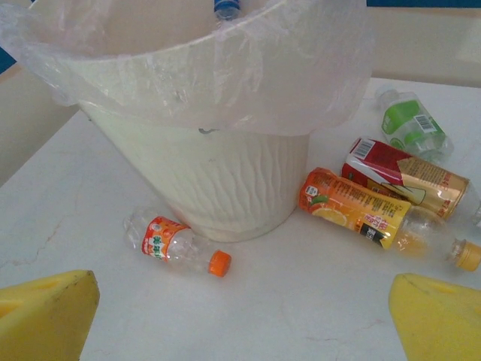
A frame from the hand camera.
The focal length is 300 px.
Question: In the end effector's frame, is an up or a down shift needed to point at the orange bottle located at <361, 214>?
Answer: down

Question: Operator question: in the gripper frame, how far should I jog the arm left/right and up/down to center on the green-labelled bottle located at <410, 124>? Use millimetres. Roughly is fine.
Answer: right: 236 millimetres, then down: 42 millimetres

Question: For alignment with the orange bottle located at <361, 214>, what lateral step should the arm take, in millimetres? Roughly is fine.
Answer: right: 142 millimetres

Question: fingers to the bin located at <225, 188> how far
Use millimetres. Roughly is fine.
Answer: 202 millimetres

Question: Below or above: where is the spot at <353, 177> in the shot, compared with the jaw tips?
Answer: above

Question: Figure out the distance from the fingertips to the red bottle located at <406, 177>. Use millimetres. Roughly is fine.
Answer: 335 millimetres

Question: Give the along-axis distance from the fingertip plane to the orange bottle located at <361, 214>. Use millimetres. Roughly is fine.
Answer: 227 millimetres

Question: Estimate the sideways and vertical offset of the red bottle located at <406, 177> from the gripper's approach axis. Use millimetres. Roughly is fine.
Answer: right: 200 millimetres, then down: 85 millimetres

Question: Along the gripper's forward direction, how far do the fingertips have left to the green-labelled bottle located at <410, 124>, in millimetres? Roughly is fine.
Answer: 336 millimetres

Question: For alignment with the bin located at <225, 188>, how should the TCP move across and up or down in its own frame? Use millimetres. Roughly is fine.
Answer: left: 16 millimetres, then down: 67 millimetres

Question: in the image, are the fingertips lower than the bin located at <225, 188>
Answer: yes

